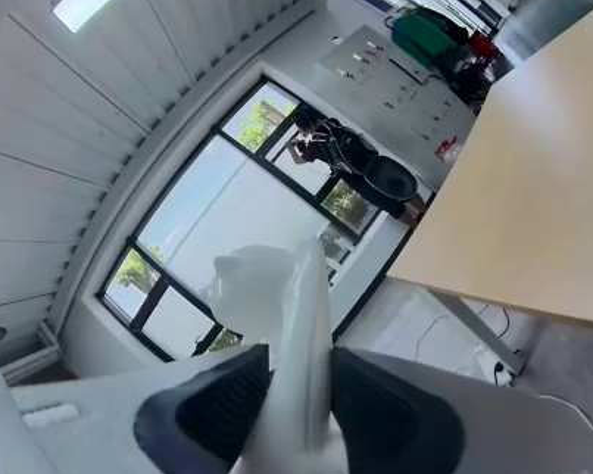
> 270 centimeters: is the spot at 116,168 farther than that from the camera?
no
